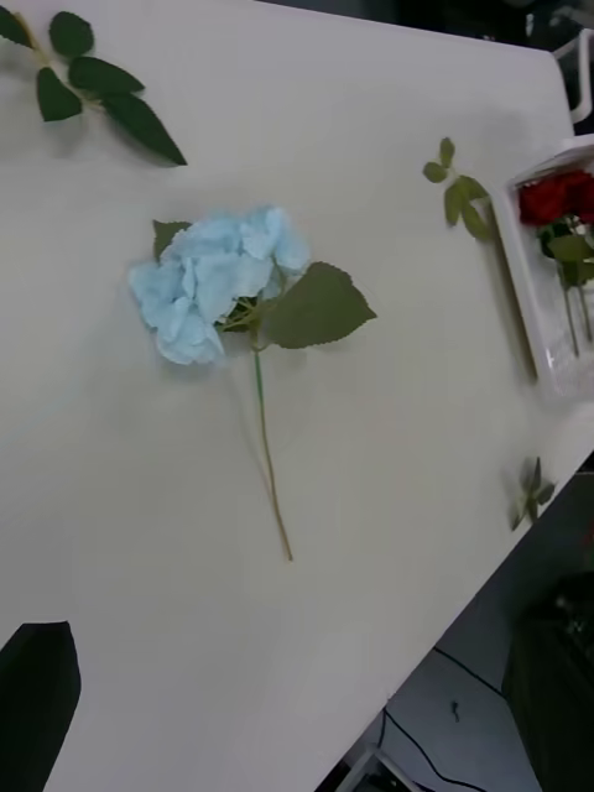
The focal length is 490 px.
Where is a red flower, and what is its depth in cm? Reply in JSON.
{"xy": [545, 202], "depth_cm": 72.9}
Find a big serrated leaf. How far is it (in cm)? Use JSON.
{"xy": [324, 303], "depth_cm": 43.2}
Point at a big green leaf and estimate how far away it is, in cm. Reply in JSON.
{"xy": [135, 116], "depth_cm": 37.6}
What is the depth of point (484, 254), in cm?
70.9
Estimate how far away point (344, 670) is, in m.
0.487
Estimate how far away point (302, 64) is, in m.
0.508
